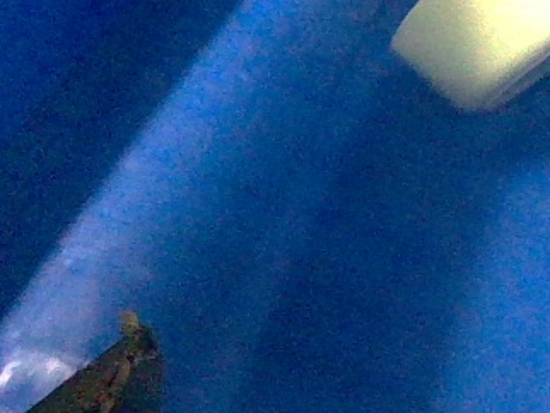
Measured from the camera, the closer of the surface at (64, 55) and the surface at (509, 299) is the surface at (509, 299).
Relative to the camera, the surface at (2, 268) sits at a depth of 11.6 in.
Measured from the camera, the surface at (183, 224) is 11.9 in away.
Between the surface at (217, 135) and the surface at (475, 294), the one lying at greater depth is the surface at (217, 135).
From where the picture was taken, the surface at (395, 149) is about 12.5 in away.
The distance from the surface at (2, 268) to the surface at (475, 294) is 7.6 in.
